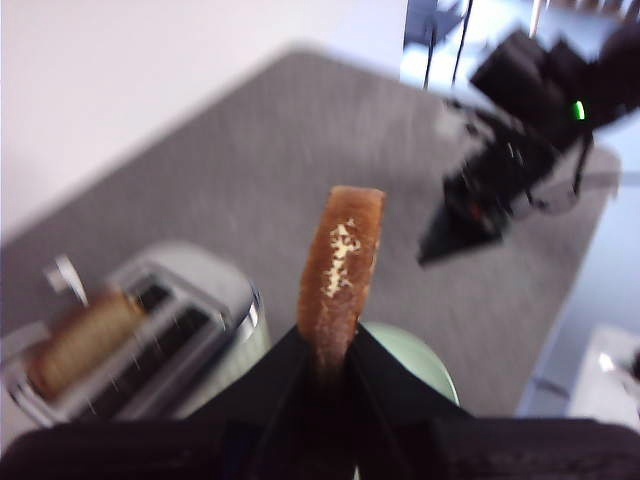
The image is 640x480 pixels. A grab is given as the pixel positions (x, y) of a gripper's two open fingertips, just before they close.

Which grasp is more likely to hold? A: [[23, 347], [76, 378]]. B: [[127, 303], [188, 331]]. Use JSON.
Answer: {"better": "A", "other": "finger_hits_object"}

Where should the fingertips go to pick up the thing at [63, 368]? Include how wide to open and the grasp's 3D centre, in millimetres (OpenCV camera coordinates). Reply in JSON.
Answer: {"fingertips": [[19, 347], [80, 379]], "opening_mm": 69, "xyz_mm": [-238, 105, 391]}

